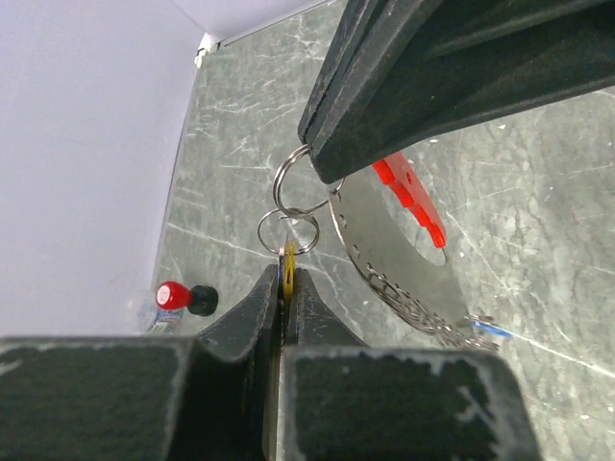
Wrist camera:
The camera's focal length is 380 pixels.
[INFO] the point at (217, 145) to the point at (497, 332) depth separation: 10.9 inches.
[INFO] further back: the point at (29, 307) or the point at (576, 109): The point at (29, 307).
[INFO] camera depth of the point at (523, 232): 13.2 inches.
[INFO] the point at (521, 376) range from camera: 12.1 inches.
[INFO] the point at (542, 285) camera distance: 12.4 inches.
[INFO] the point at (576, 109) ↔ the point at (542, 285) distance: 6.5 inches.
